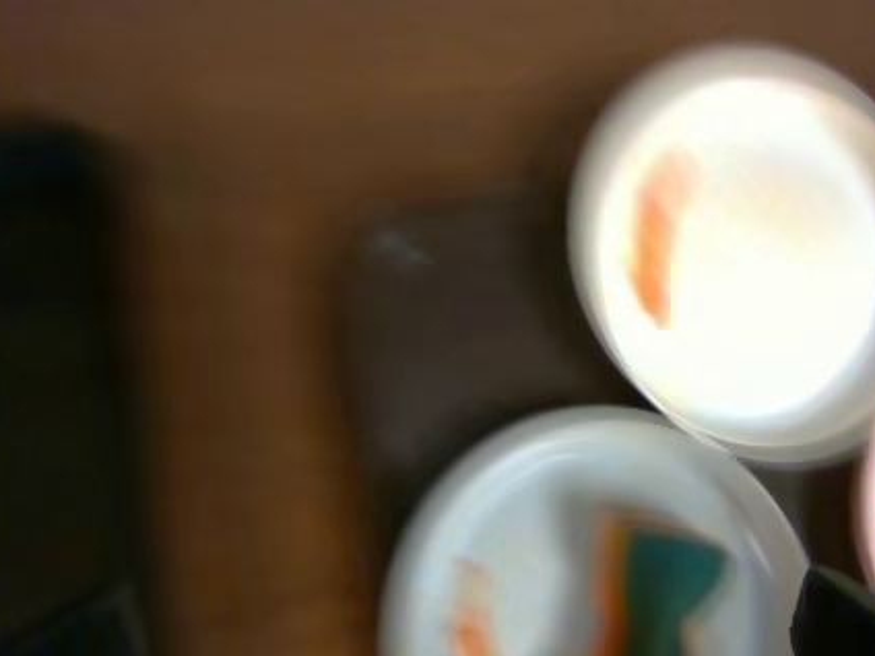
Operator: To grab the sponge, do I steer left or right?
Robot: The sponge? right.
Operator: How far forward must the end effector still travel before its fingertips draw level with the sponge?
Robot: 15.4 centimeters along the approach axis.
